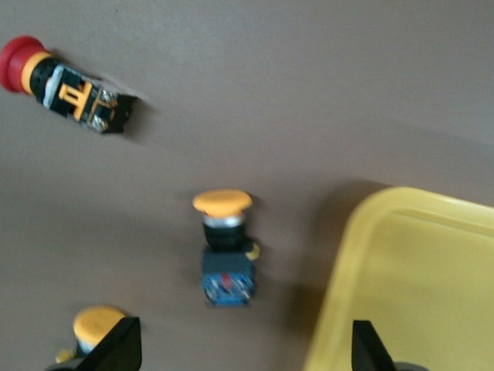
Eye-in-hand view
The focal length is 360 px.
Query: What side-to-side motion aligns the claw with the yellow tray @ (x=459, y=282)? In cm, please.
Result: 15.2 centimeters to the right, more or less.
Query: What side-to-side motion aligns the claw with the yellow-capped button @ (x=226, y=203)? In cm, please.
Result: 2.1 centimeters to the left, more or less.
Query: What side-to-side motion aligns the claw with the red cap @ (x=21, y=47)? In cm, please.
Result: 14.0 centimeters to the left, more or less.
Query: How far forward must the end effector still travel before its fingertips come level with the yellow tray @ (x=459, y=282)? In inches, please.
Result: Roughly 4.1 inches ahead of the tips.
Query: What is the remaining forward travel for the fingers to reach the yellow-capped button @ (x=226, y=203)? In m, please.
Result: About 0.083 meters.
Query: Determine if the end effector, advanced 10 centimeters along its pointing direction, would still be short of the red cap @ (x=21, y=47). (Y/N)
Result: N
